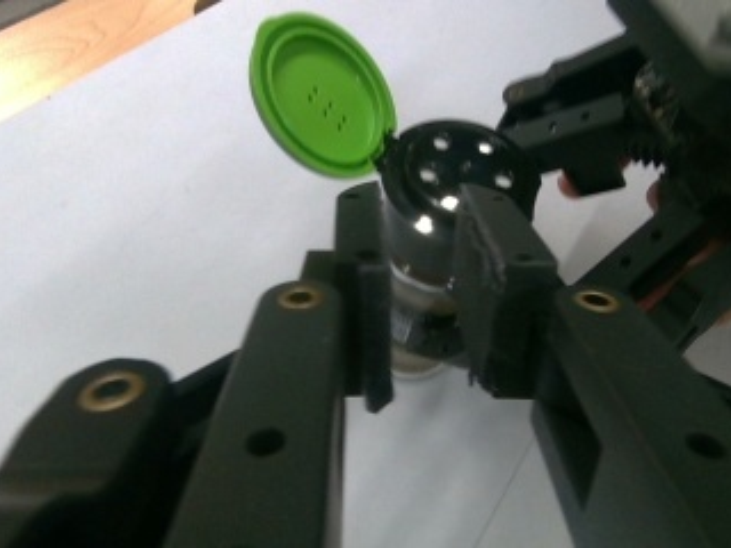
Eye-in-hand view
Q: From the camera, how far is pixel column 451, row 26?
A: 33.4 centimetres.
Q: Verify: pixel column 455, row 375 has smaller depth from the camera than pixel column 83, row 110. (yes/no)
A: Yes.
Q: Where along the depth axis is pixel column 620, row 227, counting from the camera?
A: 25.2 centimetres.
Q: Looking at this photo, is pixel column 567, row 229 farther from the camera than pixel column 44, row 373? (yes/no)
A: Yes.
